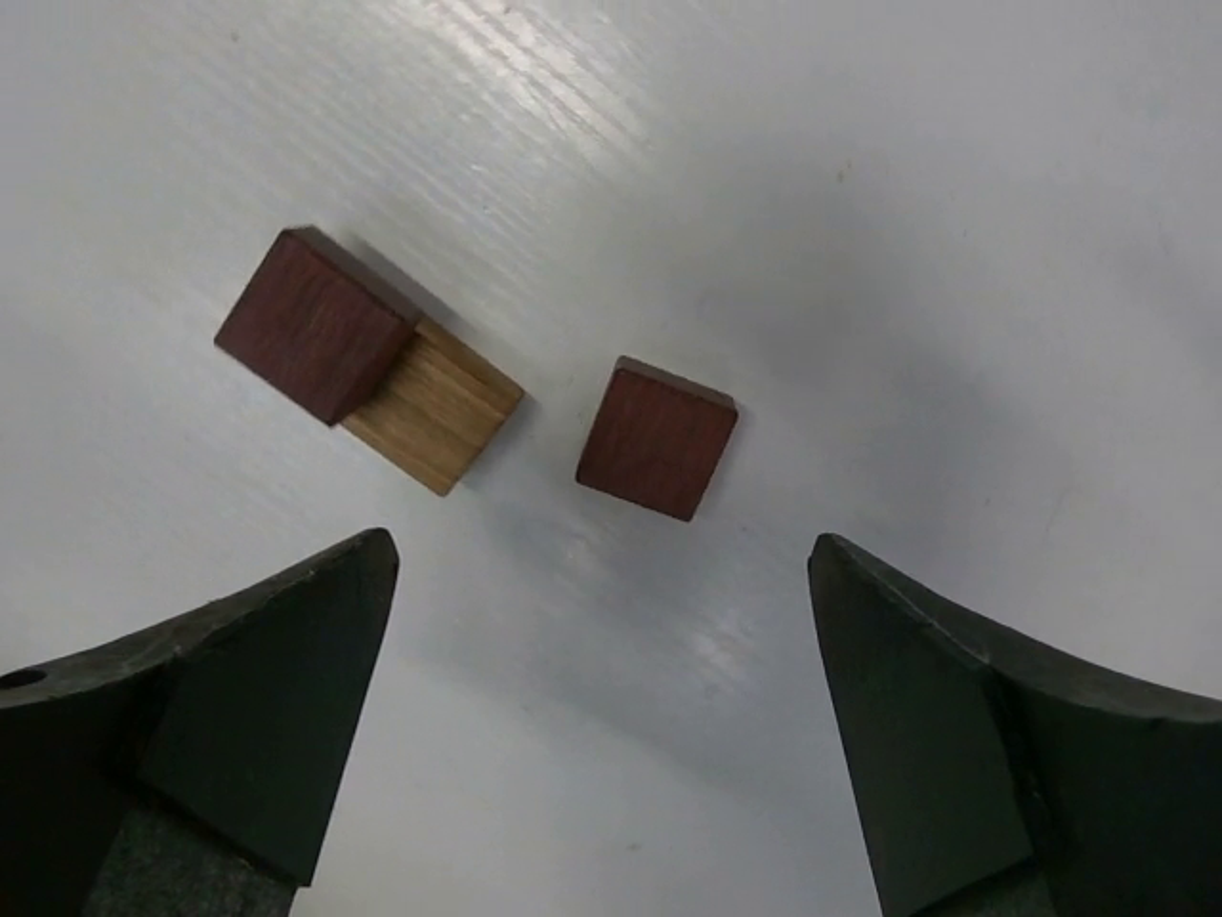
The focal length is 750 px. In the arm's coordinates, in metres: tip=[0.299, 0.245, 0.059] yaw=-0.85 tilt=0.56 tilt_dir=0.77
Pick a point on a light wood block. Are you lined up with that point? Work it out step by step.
Light wood block: at (443, 402)
Spot straight below the gripper: (607, 496)
Error right in the picture ≈ -0.038 m
Error up in the picture ≈ 0.022 m
Picture right, in the arm's axes = (cos(yaw), sin(yaw)) = (cos(-0.85), sin(-0.85)) = (0.660, -0.751)
Picture up, in the arm's axes = (-sin(yaw), cos(yaw)) = (0.751, 0.660)
Move = error right * picture right + error up * picture up = -0.038 * (0.660, -0.751) + 0.022 * (0.751, 0.660) = (-0.009, 0.043) m
Goal = tip + move = (0.299, 0.245) + (-0.009, 0.043) = (0.290, 0.288) m
Length of the move = sqrt((-0.009)^2 + 0.043^2) = 0.044 m
Lined up (within 0.02 m)? 0.044 >= 0.02, so no
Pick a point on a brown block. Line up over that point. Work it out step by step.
Brown block: at (663, 428)
Spot straight below the gripper: (607, 496)
Error right in the picture ≈ 0.013 m
Error up in the picture ≈ 0.016 m
Picture right, in the arm's axes = (cos(yaw), sin(yaw)) = (cos(-0.85), sin(-0.85)) = (0.660, -0.751)
Picture up, in the arm's axes = (-sin(yaw), cos(yaw)) = (0.751, 0.660)
Move = error right * picture right + error up * picture up = 0.013 * (0.660, -0.751) + 0.016 * (0.751, 0.660) = (0.021, 0.001) m
Goal = tip + move = (0.299, 0.245) + (0.021, 0.001) = (0.320, 0.246) m
Length of the move = sqrt(0.021^2 + 0.001^2) = 0.021 m
Lined up before moving (within 0.02 m)? 0.021 >= 0.02, so no
